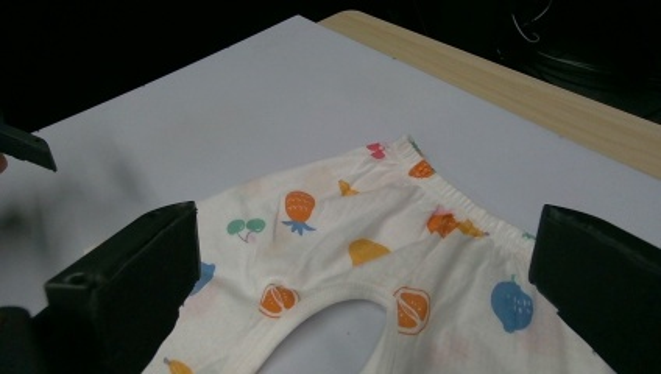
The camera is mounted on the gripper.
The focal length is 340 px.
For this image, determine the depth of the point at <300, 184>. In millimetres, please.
The point at <300, 184> sits 289 millimetres from the camera.
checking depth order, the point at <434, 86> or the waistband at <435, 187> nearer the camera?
Looking at the point at <434, 86> and the waistband at <435, 187>, the camera sits closer to the waistband at <435, 187>.
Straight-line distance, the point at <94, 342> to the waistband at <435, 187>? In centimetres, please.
A straight line from the point at <94, 342> to the waistband at <435, 187> would be 24 centimetres long.
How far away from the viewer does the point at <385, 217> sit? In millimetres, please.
The point at <385, 217> lies at roughly 245 millimetres from the camera.
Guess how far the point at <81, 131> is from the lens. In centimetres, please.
The point at <81, 131> lies at roughly 38 centimetres from the camera.
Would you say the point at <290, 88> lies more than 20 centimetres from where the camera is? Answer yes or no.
yes
